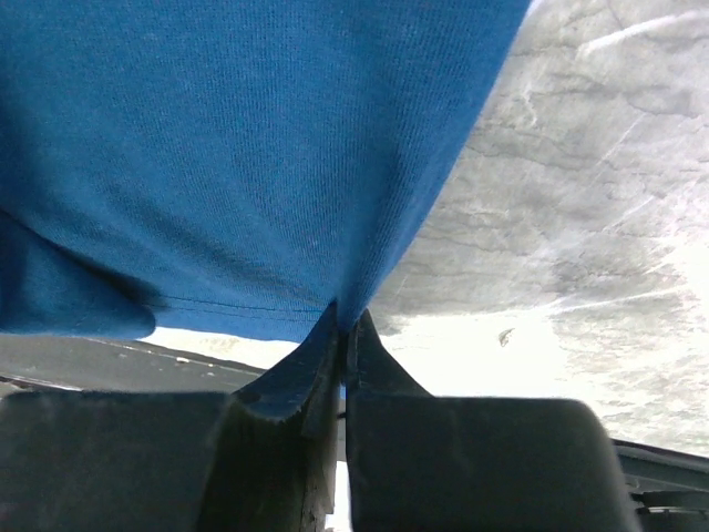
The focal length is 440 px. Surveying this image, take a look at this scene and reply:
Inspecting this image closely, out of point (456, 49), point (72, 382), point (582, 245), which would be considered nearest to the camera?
point (456, 49)

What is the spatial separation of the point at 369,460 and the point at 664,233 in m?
0.110

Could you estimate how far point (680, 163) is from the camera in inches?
3.61

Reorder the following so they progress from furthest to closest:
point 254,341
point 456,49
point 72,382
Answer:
1. point 72,382
2. point 254,341
3. point 456,49

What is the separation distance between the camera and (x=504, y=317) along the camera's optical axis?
5.75 inches

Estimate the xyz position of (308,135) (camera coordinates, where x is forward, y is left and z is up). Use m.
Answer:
(0.092, 0.012, 0.027)

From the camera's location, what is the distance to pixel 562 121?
0.088m

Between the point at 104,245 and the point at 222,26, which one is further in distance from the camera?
the point at 104,245

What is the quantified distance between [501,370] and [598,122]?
0.115 m

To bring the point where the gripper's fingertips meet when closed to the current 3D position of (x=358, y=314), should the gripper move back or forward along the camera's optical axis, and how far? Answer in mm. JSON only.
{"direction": "back", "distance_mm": 21}

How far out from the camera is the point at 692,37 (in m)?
0.073

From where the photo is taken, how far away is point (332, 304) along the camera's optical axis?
139 mm

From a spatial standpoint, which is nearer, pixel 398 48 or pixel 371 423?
pixel 371 423

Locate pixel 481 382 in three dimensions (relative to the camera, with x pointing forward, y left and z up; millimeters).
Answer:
(188, -51, -52)

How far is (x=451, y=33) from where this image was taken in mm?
71

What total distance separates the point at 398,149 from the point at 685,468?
266 mm

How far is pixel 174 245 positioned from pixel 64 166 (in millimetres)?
33

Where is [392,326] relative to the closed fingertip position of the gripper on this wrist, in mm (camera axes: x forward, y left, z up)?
(10, -16, -4)

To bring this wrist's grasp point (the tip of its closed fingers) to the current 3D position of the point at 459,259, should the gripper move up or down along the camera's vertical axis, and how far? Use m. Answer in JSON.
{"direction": "up", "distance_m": 0.020}

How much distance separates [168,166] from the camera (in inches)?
4.07

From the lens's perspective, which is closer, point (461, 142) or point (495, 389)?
point (461, 142)

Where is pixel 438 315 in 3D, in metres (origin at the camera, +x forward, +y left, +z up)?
(0.150, -0.026, -0.018)

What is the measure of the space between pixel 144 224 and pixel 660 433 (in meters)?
0.241

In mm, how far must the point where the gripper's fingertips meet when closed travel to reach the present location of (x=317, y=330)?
31

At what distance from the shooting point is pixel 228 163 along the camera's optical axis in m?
0.101

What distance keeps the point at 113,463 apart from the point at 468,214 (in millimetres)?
96

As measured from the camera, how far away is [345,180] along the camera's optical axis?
0.100 meters
